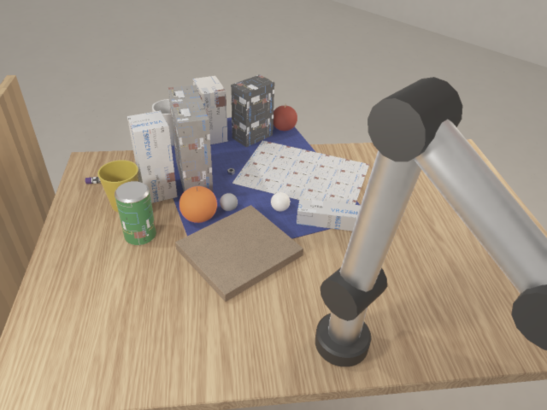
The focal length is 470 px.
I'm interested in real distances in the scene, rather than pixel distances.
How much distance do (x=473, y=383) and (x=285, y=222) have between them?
47.9 cm

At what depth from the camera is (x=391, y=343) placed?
81.7 cm

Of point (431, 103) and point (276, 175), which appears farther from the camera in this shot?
point (276, 175)

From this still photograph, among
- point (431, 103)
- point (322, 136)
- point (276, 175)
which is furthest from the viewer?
point (322, 136)

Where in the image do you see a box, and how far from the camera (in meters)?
(214,107), 1.212 meters

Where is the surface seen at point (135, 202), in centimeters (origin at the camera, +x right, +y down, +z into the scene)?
(-26.4, -0.4, 90.4)

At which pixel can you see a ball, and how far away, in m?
(228, 202), 1.042 m

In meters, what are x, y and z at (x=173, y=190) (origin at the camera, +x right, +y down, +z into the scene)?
(-0.230, -0.032, 1.084)

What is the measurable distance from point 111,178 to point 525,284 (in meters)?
0.859

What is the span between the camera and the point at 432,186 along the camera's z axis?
3.844 ft

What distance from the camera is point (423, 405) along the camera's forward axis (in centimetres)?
150.2

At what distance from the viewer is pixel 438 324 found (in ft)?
2.797

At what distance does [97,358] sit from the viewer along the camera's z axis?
776 millimetres

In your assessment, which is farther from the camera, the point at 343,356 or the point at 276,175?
the point at 276,175

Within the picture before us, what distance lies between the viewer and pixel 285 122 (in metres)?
1.304

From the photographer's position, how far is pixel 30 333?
808 millimetres

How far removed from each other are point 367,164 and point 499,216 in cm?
77.3

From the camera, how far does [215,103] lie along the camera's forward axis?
3.963ft

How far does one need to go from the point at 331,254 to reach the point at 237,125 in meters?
0.474
